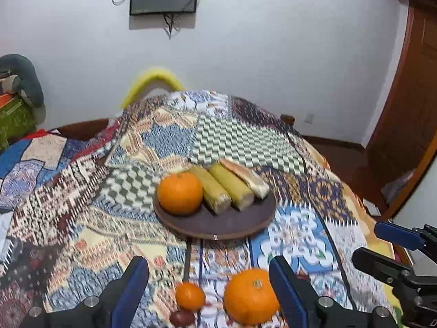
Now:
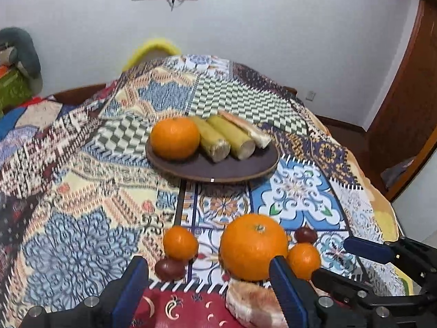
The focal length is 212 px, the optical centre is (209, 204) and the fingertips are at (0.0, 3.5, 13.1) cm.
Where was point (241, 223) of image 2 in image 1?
[242, 279]
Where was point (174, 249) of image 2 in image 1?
[185, 302]
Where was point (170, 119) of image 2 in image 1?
[175, 174]
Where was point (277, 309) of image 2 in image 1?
out of view
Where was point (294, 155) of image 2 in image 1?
[291, 199]
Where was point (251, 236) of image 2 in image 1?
[250, 292]
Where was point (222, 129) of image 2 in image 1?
[223, 181]
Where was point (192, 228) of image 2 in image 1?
[199, 280]
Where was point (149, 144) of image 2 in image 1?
[155, 198]
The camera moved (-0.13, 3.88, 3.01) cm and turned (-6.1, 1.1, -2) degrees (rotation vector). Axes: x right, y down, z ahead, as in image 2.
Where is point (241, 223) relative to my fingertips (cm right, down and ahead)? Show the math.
Match in image 1: (242, 279)
Lens distortion: too large to triangulate
Estimated depth ≈ 18.3 cm
Right of the camera = (x - centre x) * depth / focal length = (241 - 209) * 18.3 / 212 = 2.8 cm
Down from the camera = (y - centre y) * depth / focal length = (223 - 204) * 18.3 / 212 = 1.6 cm
From the fingertips = (right, down, depth) - fingertips = (2.8, 1.6, 18.3) - (0.0, 3.5, 13.1) = (2.8, -1.9, 5.2) cm
Between the fingers? no
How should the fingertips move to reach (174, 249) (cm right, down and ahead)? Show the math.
Match in image 1: (185, 302)
Lens distortion: too large to triangulate
Estimated depth ≈ 17.7 cm
Right of the camera = (x - centre x) * depth / focal length = (174 - 209) * 17.7 / 212 = -2.9 cm
Down from the camera = (y - centre y) * depth / focal length = (249 - 204) * 17.7 / 212 = 3.8 cm
From the fingertips = (right, down, depth) - fingertips = (-2.9, 3.8, 17.7) - (0.0, 3.5, 13.1) = (-2.9, 0.3, 4.6) cm
Between the fingers? no
